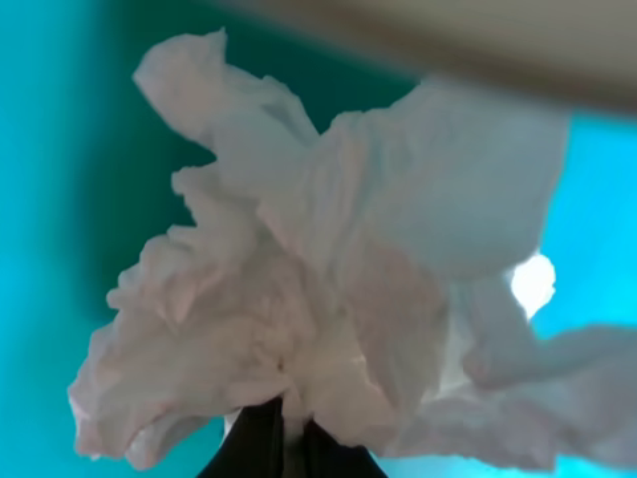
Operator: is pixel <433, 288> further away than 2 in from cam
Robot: Yes
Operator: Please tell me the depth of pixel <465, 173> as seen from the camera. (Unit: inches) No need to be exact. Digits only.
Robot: 4
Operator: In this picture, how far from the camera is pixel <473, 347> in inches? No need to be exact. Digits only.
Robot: 4
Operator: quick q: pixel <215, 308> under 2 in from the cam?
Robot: No
